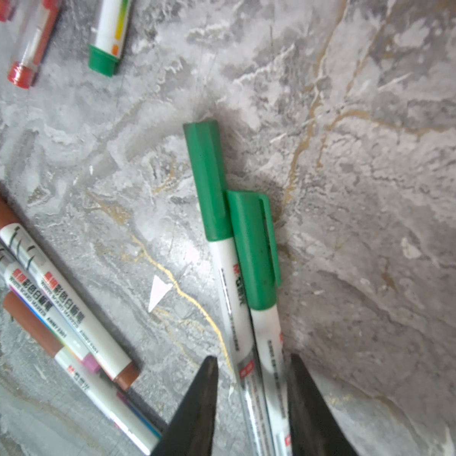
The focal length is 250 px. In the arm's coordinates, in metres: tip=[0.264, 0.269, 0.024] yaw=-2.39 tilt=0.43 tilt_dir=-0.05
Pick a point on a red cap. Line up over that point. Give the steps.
Red cap: pixel (21, 73)
Going straight down, the gripper lands at: (258, 364)
Offset right in the image: about -0.111 m
Offset up in the image: about 0.110 m
Image right, in the arm's axes = (cos(yaw), sin(yaw)) = (cos(-2.39), sin(-2.39)) = (-0.731, -0.683)
Image up, in the arm's axes = (-sin(yaw), cos(yaw)) = (0.683, -0.731)
Move = offset right * image right + offset up * image up = -0.111 * (-0.731, -0.683) + 0.110 * (0.683, -0.731) = (0.156, -0.005) m
Target = tip + move = (0.264, 0.269) + (0.156, -0.005) = (0.420, 0.264) m
Distance to move = sqrt(0.156^2 + (-0.005)^2) = 0.156 m
Lined up to begin with (within 0.02 m)? 0.156 >= 0.02, so no
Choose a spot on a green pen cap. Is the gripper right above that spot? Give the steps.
Green pen cap: pixel (249, 206)
Going straight down, the gripper lands at: (258, 364)
Offset right in the image: about -0.002 m
Offset up in the image: about 0.058 m
Image right, in the arm's axes = (cos(yaw), sin(yaw)) = (cos(-2.39), sin(-2.39)) = (-0.731, -0.683)
Image up, in the arm's axes = (-sin(yaw), cos(yaw)) = (0.683, -0.731)
Move = offset right * image right + offset up * image up = -0.002 * (-0.731, -0.683) + 0.058 * (0.683, -0.731) = (0.041, -0.041) m
Target = tip + move = (0.264, 0.269) + (0.041, -0.041) = (0.305, 0.228) m
Distance to move = sqrt(0.041^2 + (-0.041)^2) = 0.058 m
Lined up (within 0.02 m)? 0.058 >= 0.02, so no
